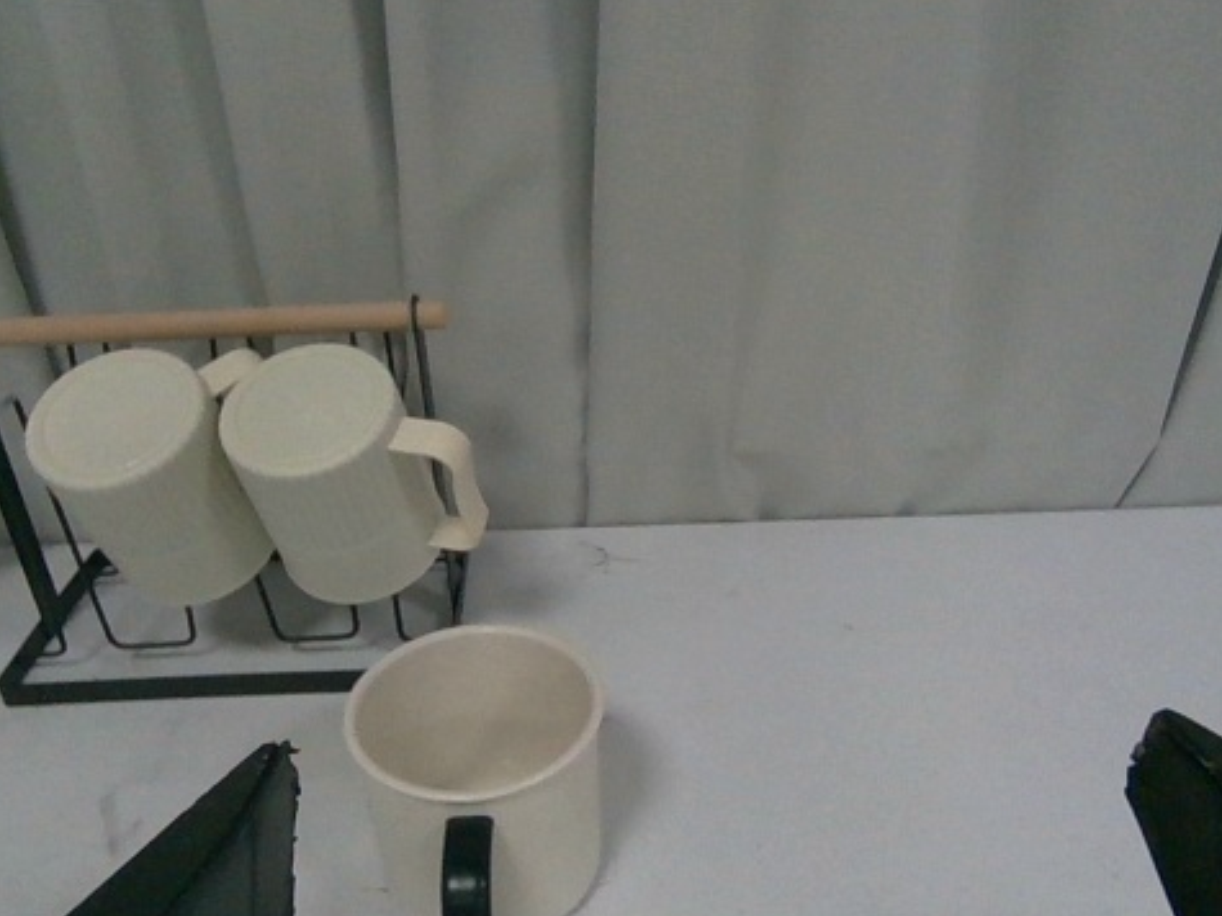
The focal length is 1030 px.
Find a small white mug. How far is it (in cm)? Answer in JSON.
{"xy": [472, 732], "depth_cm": 43.6}
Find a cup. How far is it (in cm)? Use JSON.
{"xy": [122, 430], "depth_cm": 41.3}
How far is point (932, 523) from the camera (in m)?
0.632
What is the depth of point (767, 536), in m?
0.625
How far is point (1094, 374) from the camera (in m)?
0.568
